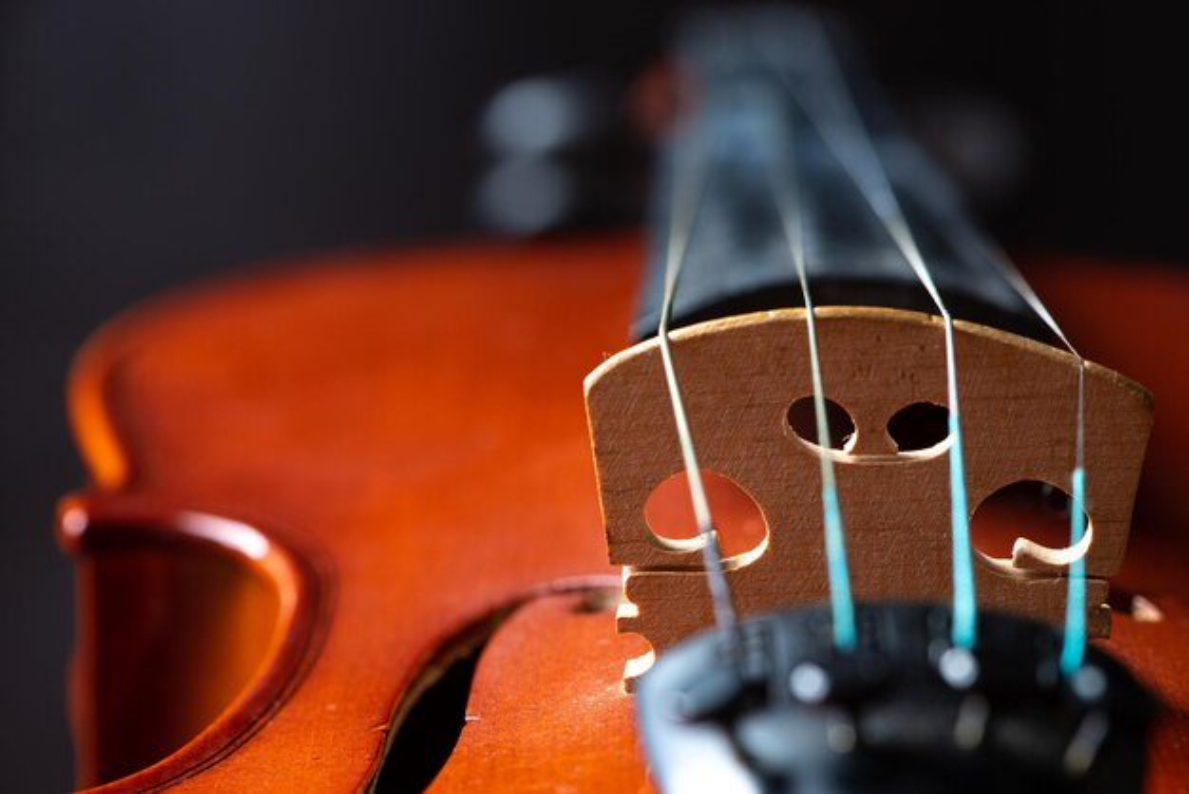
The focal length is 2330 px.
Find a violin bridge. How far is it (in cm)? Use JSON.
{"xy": [867, 464], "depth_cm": 17.2}
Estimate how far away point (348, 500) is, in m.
0.235
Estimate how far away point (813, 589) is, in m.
0.174
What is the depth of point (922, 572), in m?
0.174
